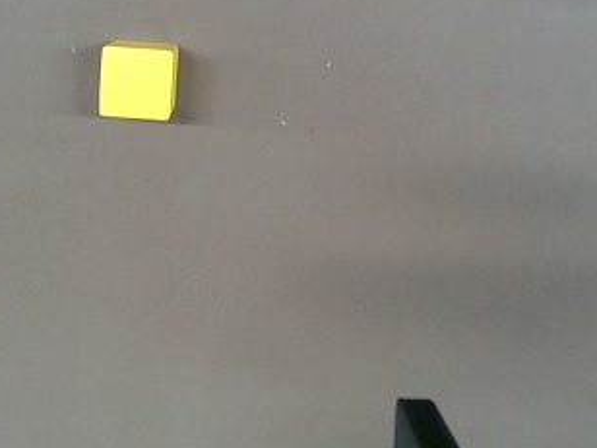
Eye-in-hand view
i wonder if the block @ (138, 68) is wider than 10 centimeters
nope
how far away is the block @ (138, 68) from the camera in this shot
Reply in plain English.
The z-distance from the camera to the block @ (138, 68) is 51.6 centimeters.
